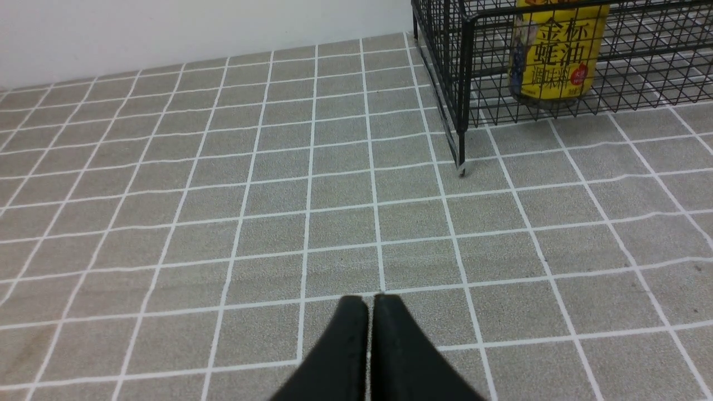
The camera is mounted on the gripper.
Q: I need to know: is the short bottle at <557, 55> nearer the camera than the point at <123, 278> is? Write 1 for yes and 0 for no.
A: 0
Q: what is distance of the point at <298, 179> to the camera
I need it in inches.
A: Approximately 15.1 inches.
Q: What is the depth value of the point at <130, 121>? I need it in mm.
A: Approximately 471 millimetres.
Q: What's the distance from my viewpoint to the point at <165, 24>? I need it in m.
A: Approximately 0.528 metres.
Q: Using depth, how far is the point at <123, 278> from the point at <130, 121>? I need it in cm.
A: Approximately 20.5 centimetres.
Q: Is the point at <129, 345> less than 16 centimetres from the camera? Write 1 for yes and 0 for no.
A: 0
